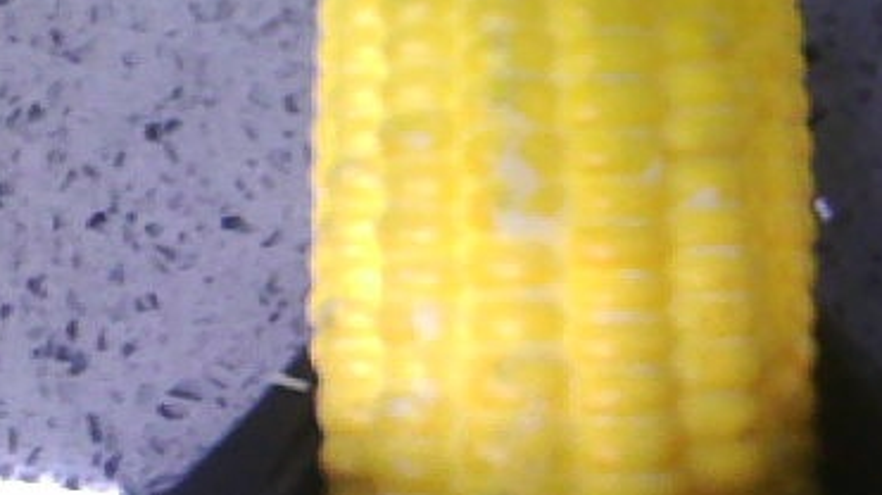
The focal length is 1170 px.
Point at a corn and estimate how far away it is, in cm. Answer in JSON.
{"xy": [559, 260], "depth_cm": 8.5}
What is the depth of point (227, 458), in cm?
8.8
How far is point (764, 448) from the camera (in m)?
0.088
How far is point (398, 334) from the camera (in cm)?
8.7
